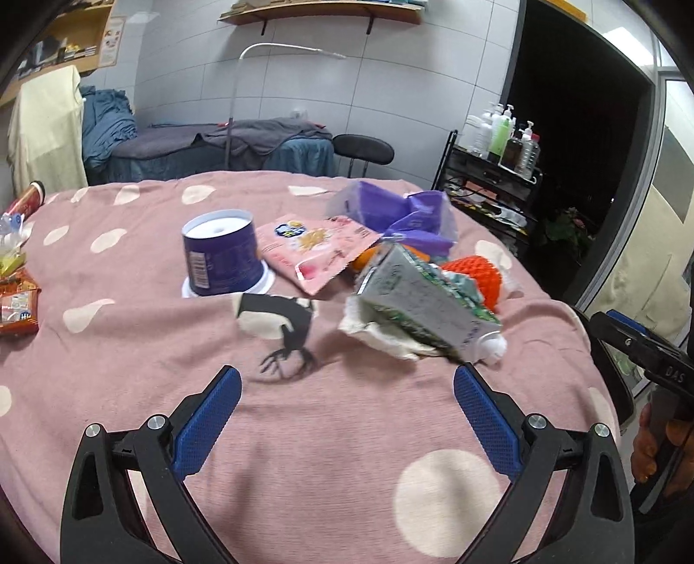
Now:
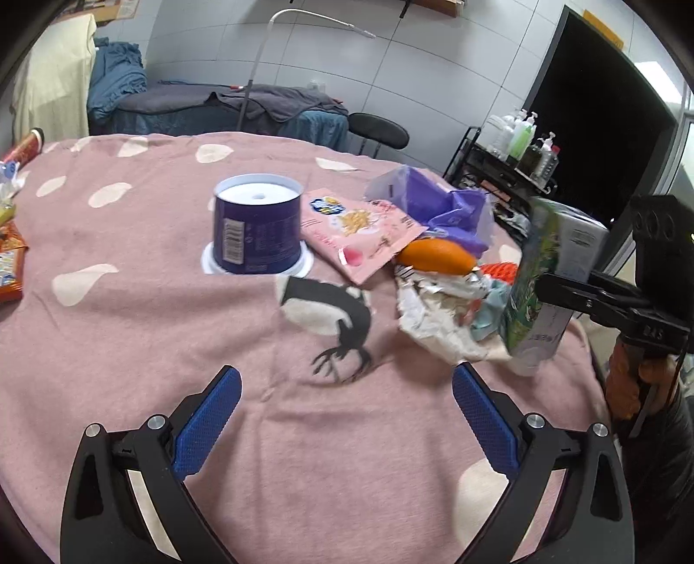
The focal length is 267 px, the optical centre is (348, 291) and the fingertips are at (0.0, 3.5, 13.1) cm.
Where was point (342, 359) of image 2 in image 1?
[286, 359]
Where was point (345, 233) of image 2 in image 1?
[301, 251]
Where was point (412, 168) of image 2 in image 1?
[365, 181]
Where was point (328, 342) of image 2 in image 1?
[274, 346]
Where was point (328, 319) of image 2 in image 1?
[272, 325]
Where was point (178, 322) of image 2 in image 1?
[158, 338]
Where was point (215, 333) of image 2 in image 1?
[185, 344]
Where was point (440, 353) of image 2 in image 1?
[382, 349]
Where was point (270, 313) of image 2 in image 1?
[228, 325]
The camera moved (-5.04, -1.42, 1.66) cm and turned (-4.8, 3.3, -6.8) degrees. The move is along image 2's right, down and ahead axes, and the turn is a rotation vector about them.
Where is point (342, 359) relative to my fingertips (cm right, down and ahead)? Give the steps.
Same point in image 1: (286, 359)
Lens distortion: small
Without the rotation = (286, 359) rotated by (4.8, -3.3, 6.8) degrees = (264, 328)
Shift in x = 264 − 342 = -78 px
Pixels from centre = 264 − 348 = -84 px
Depth = (focal length × move right − pixels from centre × move ahead) / shift = (267 × (-5.04) − (-84) × 1.66) / (-78) = (-1345.68 − (-139.44)) / (-78) = -1206.24 / (-78) = 15.5 cm
Right of the camera = (x − centre x) × depth / focal length = (342 − 348) × 15.5 / 267 = -0.3 cm
Down from the camera = (y − centre y) × depth / focal length = (359 − 291) × 15.5 / 267 = 3.9 cm
Offset = (right, down, depth) − fingertips = (-0.3, 3.9, 15.5) − (0.0, 3.5, 13.1) = (-0.3, 0.4, 2.4) cm
Between the fingers? no
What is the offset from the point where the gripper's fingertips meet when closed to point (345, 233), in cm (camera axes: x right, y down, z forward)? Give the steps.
Same point in image 1: (301, 251)
Lens distortion: small
Without the rotation = (301, 251) rotated by (4.8, -3.3, 6.8) degrees = (291, 221)
Shift in x = 291 − 345 = -54 px
Pixels from centre = 291 − 348 = -57 px
Depth = (focal length × move right − pixels from centre × move ahead) / shift = (267 × (-5.04) − (-57) × 1.66) / (-54) = (-1345.68 − (-94.62)) / (-54) = -1251.06 / (-54) = 23.2 cm
Right of the camera = (x − centre x) × depth / focal length = (345 − 348) × 23.2 / 267 = -0.3 cm
Down from the camera = (y − centre y) × depth / focal length = (233 − 291) × 23.2 / 267 = -5.0 cm
Offset = (right, down, depth) − fingertips = (-0.3, -5.0, 23.2) − (0.0, 3.5, 13.1) = (-0.3, -8.5, 10.1) cm
Between the fingers? no
